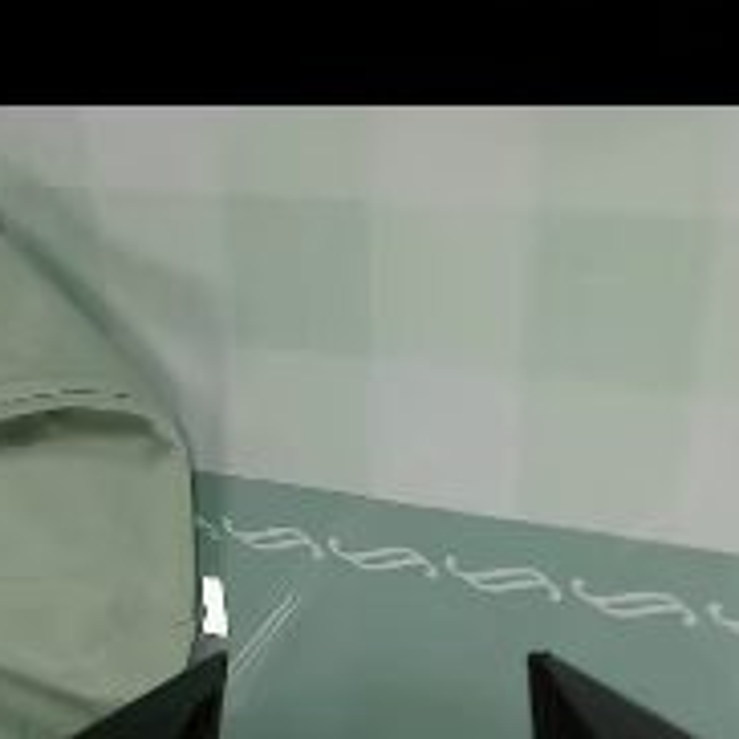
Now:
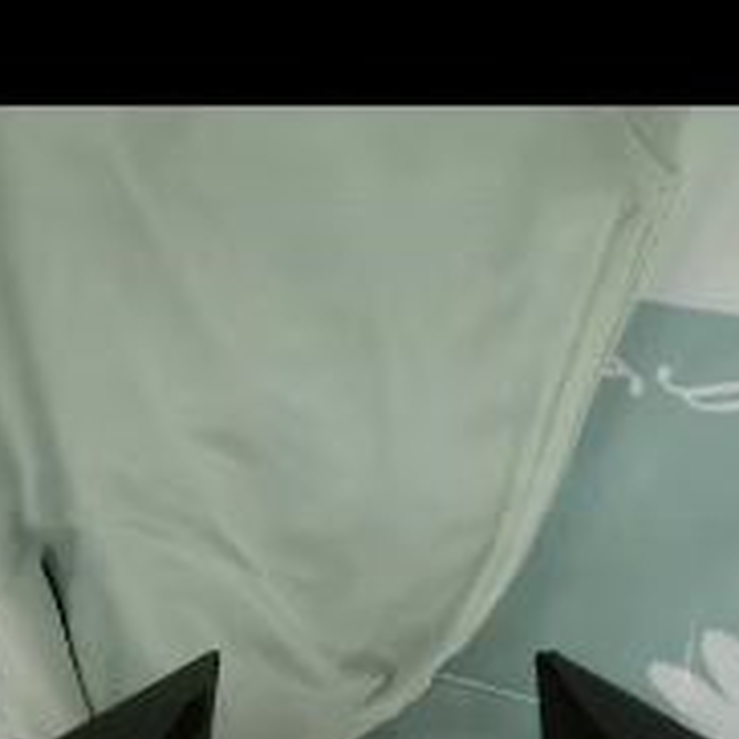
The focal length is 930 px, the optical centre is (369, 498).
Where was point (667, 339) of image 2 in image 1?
[578, 556]
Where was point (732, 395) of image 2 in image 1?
[635, 603]
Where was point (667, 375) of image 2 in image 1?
[581, 585]
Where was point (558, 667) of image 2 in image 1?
on the gripper
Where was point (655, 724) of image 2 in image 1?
on the gripper
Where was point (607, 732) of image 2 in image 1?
on the gripper
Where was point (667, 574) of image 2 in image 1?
out of view
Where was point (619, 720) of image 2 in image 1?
on the gripper
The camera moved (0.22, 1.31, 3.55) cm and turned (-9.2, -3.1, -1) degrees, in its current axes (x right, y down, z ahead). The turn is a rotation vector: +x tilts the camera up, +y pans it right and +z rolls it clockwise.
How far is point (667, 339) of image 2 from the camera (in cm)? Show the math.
Match in image 1: (578, 556)
Lens distortion: small
Corrected for the turn = (578, 556) rotated by (9.2, 3.1, 1) degrees = (633, 410)
Disparity in y = 410 − 339 = 71 px
Pixels from centre = 410 − 498 = -88 px
Depth = (focal length × move down − pixels from centre × move ahead) / disparity = (930 × 1.31 − (-88) × 3.55) / 71 = (1218.3 − (-312.4)) / 71 = 1530.7 / 71 = 21.6 cm
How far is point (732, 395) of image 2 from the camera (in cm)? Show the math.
Match in image 1: (635, 603)
Lens distortion: small
Corrected for the turn = (635, 603) rotated by (9.2, 3.1, 1) degrees = (688, 459)
Disparity in y = 459 − 395 = 64 px
Pixels from centre = 459 − 498 = -39 px
Depth = (focal length × move down − pixels from centre × move ahead) / disparity = (930 × 1.31 − (-39) × 3.55) / 64 = (1218.3 − (-138.45)) / 64 = 1356.75 / 64 = 21.2 cm
